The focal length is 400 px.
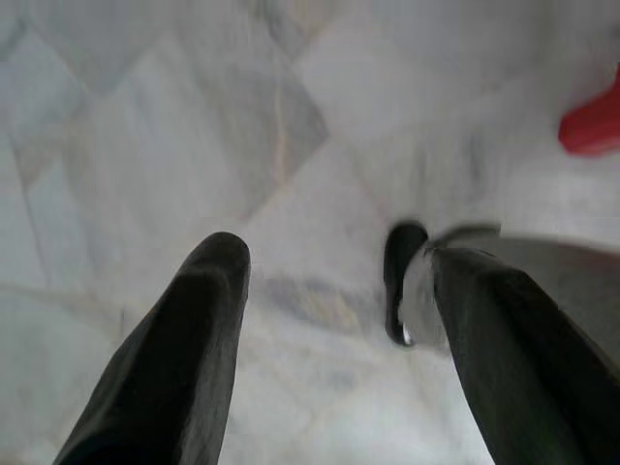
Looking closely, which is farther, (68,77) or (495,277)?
(68,77)

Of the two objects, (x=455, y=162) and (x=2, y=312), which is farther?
(x=2, y=312)

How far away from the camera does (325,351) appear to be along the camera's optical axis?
0.654 m

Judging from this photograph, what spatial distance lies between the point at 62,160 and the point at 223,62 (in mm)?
345

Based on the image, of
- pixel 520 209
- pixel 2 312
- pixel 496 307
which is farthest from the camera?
pixel 2 312

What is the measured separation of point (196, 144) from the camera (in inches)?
26.59

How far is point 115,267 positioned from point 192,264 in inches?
27.91

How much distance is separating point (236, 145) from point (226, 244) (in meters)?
0.600

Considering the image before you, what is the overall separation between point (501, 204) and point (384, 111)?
236 mm

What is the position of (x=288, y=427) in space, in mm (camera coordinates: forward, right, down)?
(666, -44, 336)

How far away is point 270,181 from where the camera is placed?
2.163 feet

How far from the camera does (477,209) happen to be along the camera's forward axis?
0.623 meters

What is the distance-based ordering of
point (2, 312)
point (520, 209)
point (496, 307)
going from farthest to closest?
point (2, 312) → point (520, 209) → point (496, 307)

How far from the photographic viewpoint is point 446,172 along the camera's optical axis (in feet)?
2.050

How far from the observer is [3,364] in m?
0.786

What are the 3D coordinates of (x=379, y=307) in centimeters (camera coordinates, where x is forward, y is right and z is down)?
(64.3, 10.6, 12.7)

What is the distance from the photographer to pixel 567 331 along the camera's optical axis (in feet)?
0.206

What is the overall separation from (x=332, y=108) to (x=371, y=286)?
0.297 metres

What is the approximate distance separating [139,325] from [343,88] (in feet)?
2.074

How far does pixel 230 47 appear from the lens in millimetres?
664

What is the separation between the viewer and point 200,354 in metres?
0.059

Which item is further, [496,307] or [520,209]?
[520,209]

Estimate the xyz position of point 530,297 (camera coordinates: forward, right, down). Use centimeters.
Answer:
(6.9, 3.8, 1.2)
